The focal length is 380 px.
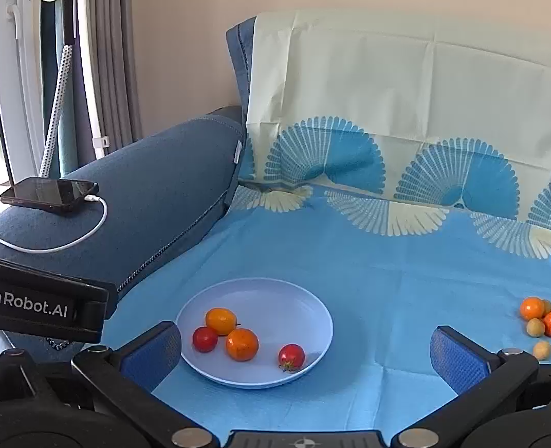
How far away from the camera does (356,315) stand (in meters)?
0.512

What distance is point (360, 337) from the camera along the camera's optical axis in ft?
1.553

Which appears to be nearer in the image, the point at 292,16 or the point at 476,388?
the point at 476,388

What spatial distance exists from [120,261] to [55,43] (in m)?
0.734

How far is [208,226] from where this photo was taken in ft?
2.427

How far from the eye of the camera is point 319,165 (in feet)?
2.652

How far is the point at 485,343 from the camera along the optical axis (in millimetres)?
438

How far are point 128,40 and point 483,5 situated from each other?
1008 mm

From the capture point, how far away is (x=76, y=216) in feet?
1.497

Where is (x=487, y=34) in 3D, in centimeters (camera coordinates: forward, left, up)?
(63.1, -42.2, 39.4)

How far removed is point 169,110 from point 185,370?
3.034 feet

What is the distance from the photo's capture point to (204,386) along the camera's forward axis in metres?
0.402

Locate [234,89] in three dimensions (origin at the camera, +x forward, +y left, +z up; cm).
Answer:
(104.4, 12.1, 38.1)

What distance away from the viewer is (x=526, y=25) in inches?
25.66

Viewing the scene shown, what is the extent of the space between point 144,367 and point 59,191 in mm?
467

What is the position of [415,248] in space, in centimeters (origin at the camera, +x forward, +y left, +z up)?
(64.9, -24.6, -4.2)

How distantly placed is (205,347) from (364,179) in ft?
1.654

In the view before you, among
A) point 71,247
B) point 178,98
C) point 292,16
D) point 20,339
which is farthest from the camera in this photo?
point 178,98

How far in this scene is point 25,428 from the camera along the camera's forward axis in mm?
52

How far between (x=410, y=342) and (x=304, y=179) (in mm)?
460

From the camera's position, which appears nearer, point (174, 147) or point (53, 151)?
point (174, 147)

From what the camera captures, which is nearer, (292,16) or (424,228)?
(424,228)

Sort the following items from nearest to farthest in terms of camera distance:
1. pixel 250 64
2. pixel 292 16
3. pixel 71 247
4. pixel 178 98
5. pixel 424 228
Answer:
pixel 71 247
pixel 424 228
pixel 292 16
pixel 250 64
pixel 178 98
